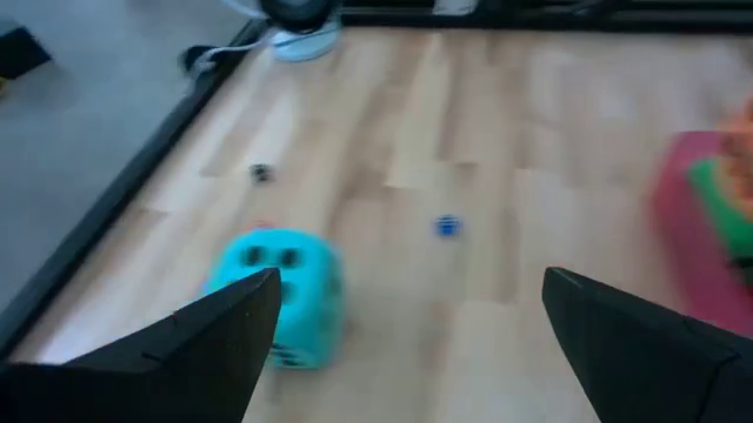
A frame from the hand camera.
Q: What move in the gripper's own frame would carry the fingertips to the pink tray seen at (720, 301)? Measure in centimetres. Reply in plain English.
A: Move 21.7 cm to the right, 8.5 cm down and 12.1 cm forward.
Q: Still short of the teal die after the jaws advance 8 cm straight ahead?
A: yes
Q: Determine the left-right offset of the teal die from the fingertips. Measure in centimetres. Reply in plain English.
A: 7.4 cm to the left.
